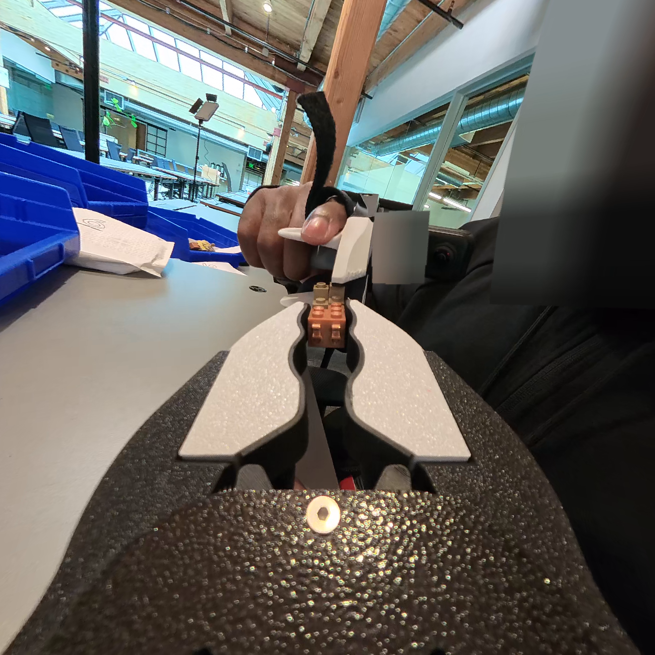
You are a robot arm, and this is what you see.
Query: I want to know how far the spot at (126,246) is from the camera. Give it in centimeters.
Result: 43.5cm
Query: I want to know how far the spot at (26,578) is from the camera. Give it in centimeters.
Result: 11.8cm
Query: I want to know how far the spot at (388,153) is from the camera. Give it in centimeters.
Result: 466.5cm
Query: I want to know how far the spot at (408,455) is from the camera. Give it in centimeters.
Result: 6.2cm
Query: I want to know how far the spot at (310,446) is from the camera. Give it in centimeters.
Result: 23.2cm
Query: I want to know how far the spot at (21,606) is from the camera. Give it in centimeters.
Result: 11.1cm
